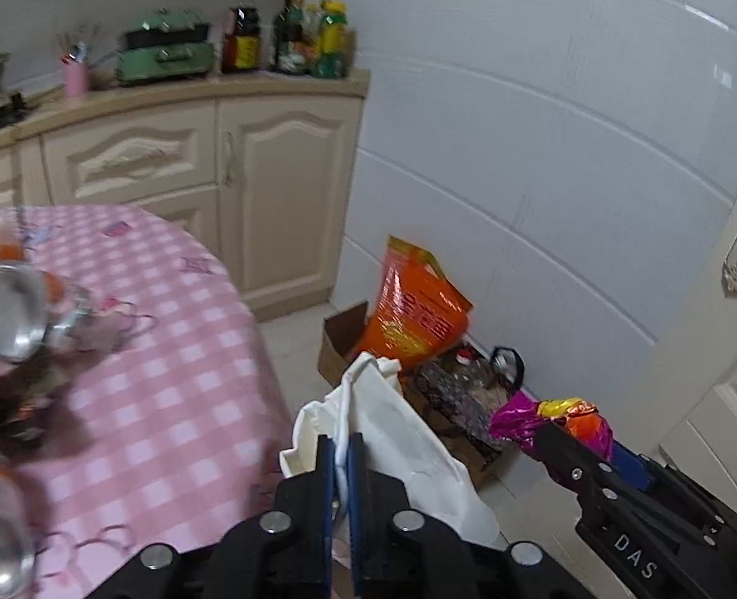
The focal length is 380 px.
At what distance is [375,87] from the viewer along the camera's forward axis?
3.069 ft

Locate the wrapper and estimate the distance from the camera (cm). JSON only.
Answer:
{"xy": [593, 431], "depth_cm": 16.5}

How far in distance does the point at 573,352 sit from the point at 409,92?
71.3 centimetres

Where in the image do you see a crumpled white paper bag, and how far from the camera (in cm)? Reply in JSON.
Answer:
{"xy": [398, 431], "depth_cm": 12.2}

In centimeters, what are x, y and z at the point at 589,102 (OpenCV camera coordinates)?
(40.3, -36.9, 54.0)

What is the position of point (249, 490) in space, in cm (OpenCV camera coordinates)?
(-5.2, 8.4, 14.7)

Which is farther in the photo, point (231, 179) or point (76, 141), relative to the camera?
point (231, 179)

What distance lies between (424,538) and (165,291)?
0.239 m

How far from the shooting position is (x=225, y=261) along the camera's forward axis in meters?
1.018

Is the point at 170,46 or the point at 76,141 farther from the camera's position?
the point at 170,46

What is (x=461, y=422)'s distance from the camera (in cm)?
75.0

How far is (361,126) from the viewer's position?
1023 millimetres

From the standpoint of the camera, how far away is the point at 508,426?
0.197 meters

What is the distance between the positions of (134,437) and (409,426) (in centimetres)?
13.2

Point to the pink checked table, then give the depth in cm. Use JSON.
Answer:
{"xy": [185, 371], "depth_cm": 18.9}

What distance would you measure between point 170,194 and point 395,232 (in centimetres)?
59.8

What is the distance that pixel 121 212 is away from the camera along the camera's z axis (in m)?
0.329

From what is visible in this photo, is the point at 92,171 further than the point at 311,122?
No

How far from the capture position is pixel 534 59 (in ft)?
1.930

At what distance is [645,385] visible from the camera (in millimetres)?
534
